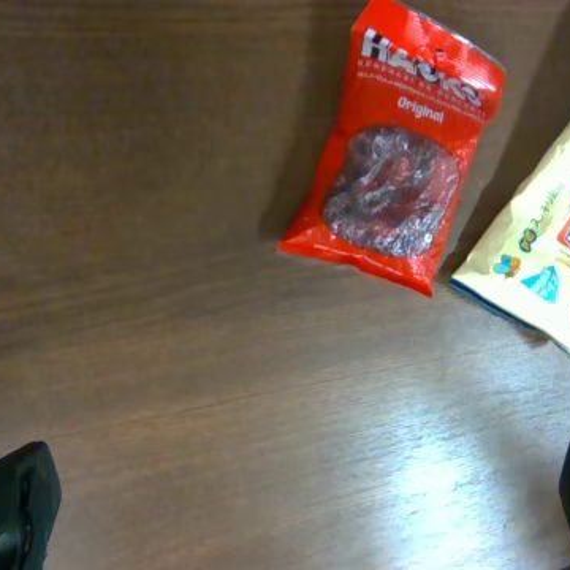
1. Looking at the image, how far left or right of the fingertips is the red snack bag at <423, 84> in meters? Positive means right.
0.067
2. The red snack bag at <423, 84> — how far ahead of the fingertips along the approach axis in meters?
0.263
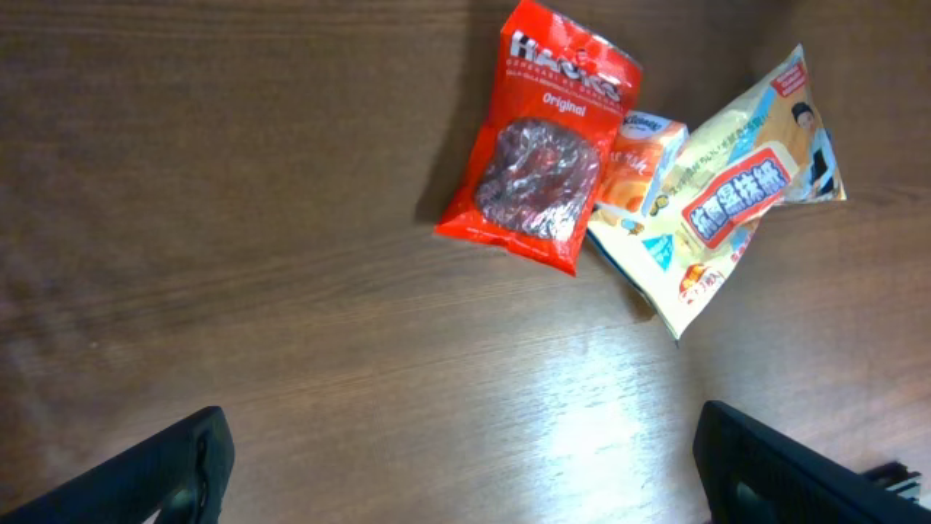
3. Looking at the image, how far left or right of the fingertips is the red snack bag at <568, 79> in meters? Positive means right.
0.068
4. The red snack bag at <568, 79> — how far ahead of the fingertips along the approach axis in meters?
0.265
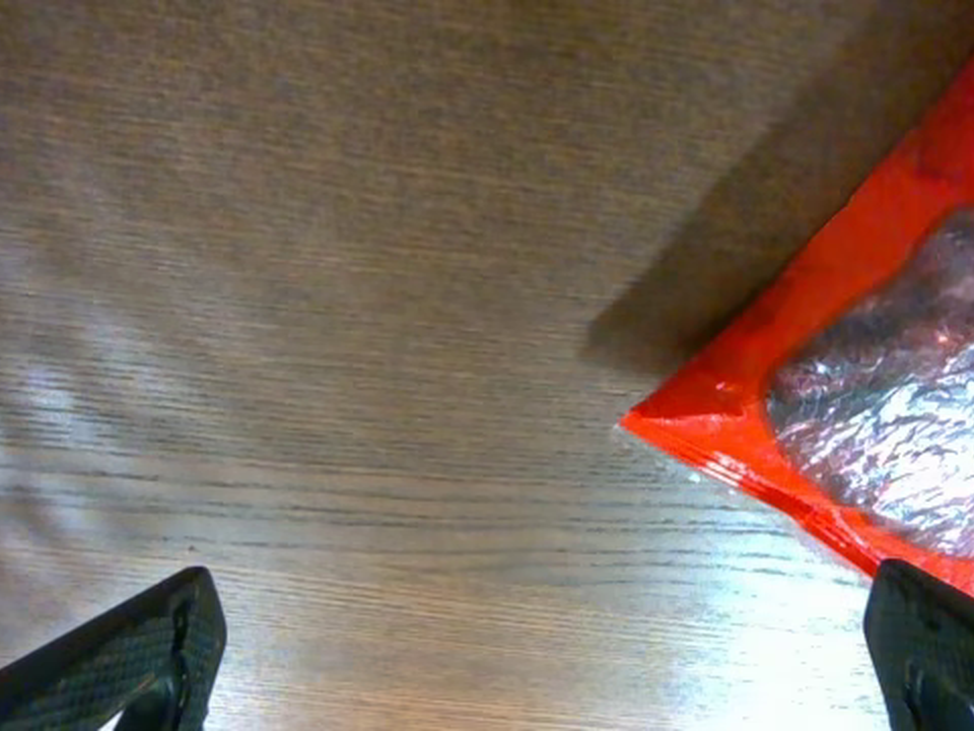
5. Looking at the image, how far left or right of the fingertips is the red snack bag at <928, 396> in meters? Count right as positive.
0.075
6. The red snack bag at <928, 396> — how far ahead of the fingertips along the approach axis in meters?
0.042
